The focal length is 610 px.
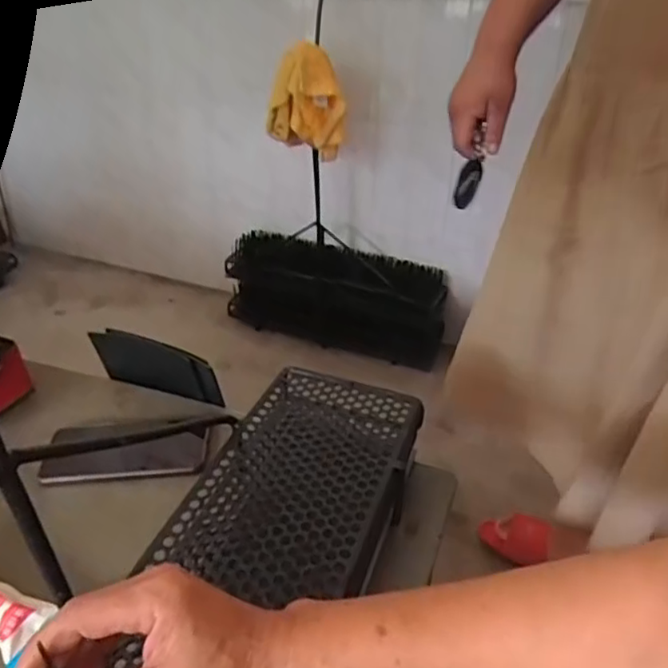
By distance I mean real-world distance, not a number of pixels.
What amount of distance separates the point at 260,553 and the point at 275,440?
0.100 metres

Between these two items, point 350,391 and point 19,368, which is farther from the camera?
point 19,368

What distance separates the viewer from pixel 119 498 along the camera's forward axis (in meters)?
0.570

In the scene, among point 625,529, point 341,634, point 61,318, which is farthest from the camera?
point 61,318

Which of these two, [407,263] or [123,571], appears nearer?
[123,571]

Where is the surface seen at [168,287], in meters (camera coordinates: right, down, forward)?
(-0.553, -0.157, 2.052)

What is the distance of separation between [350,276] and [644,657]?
4.422 feet

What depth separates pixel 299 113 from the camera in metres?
1.292

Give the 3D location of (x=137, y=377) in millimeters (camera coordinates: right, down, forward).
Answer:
(-233, 51, 723)

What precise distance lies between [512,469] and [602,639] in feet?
3.539

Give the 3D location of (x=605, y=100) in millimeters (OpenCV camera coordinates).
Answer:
(269, -231, 606)

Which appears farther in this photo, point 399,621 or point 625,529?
point 625,529

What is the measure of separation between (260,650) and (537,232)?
0.583 meters

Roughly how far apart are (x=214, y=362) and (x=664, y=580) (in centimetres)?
145.9

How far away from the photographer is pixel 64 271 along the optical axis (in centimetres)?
213.0

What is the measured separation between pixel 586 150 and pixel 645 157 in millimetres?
103

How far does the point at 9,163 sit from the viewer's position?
2.116 meters

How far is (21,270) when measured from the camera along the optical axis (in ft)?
6.775

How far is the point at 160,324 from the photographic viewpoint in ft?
5.986

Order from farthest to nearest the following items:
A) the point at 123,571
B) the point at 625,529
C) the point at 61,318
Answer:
the point at 61,318
the point at 625,529
the point at 123,571

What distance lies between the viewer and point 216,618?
305 mm

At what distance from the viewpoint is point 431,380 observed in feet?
5.556

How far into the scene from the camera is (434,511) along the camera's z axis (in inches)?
22.65
